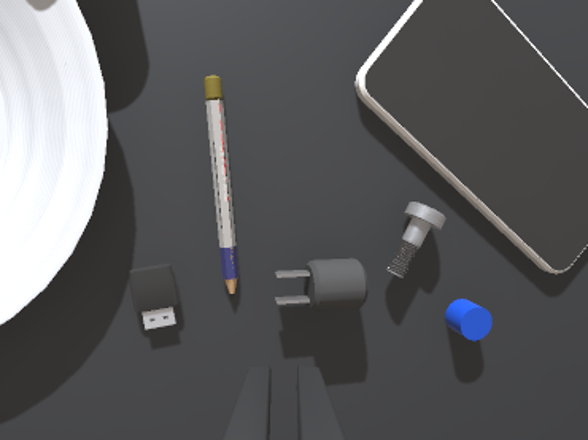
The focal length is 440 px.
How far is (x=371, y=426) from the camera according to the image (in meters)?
0.240

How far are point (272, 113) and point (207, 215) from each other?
57 millimetres

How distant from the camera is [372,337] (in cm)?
23.3

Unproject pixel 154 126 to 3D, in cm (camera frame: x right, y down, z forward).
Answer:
(-6.3, -4.2, 19.5)

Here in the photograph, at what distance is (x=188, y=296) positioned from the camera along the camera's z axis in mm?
208

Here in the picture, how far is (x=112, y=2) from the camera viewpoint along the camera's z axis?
0.185m

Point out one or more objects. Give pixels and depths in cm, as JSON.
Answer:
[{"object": "phone", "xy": [498, 121], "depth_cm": 22.4}, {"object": "plug", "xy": [329, 285], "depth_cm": 19.7}, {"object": "cap", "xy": [468, 320], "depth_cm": 22.7}, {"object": "bolt", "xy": [415, 234], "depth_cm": 21.6}, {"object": "pencil", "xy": [221, 181], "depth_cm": 19.8}]

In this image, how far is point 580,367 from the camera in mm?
266

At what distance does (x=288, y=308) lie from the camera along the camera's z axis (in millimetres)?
220

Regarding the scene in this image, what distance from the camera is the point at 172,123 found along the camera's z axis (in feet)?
0.645

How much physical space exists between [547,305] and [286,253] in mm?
156

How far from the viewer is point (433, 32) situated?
0.691 feet

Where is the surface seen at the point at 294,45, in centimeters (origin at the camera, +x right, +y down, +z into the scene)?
(0.0, -8.1, 20.5)
